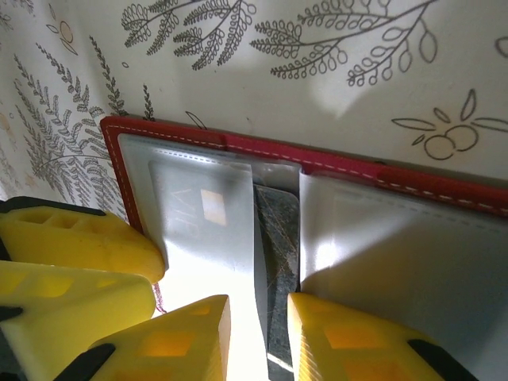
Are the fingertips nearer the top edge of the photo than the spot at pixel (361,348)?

Yes

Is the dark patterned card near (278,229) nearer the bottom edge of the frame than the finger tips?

No

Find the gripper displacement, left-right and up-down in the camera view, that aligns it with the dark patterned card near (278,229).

Right: 5 mm; up: 25 mm

